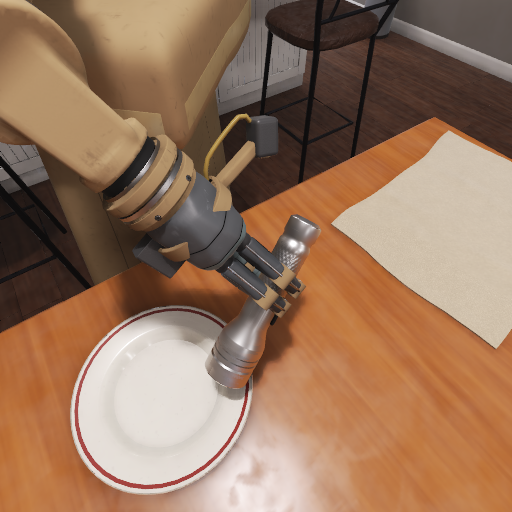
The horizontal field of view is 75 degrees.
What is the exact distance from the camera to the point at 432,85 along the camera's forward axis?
7.422 feet

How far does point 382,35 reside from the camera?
2.687 m

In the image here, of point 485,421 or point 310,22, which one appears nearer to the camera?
point 485,421

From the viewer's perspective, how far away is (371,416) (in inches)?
13.83

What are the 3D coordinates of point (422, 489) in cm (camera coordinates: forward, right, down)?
(31.4, 15.8, 22.2)

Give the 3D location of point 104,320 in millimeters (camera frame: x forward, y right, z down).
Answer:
(418, -192, 82)

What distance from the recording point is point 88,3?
35.2 centimetres

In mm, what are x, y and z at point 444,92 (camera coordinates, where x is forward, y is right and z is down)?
(2207, 1261, -1094)

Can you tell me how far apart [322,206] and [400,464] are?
0.356 meters

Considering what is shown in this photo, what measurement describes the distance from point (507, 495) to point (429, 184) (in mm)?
432

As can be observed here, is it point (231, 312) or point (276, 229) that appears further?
point (276, 229)

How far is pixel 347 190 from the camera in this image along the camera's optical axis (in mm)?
556

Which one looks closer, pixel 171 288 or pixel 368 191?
pixel 171 288

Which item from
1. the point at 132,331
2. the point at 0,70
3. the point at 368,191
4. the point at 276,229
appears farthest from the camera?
the point at 368,191

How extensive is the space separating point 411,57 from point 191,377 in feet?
9.776

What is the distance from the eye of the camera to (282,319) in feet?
1.371

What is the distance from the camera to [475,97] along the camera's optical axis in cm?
216.8

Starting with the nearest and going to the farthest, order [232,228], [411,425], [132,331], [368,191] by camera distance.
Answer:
[232,228], [411,425], [132,331], [368,191]

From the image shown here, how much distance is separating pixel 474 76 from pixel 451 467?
9.310 feet

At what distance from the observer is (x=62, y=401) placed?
362 millimetres

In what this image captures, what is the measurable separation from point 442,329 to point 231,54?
1.696 feet

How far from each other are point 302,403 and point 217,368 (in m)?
0.123

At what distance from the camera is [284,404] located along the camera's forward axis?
0.359 meters
